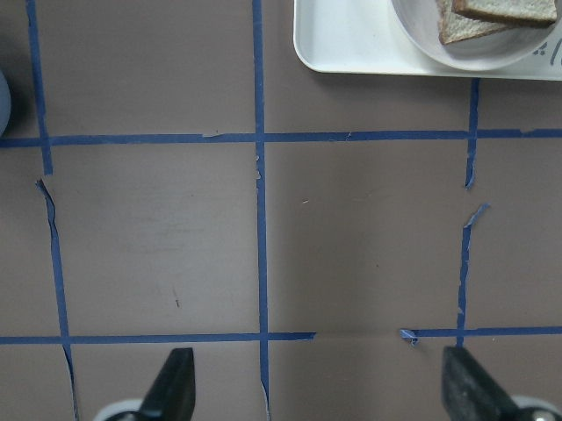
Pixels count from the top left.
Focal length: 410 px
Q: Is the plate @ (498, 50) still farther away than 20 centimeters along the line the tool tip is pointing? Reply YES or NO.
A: YES
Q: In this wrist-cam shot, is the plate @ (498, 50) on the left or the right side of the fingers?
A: Hmm, right.
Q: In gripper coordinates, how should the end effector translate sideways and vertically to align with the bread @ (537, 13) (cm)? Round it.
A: Move the gripper 24 centimeters to the right and 23 centimeters up.
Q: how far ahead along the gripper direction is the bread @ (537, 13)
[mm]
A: 262 millimeters forward.
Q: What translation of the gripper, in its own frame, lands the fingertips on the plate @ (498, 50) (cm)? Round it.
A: The TCP reaches the plate @ (498, 50) after a tool-frame translation of 22 centimeters to the right, 20 centimeters up and 30 centimeters forward.
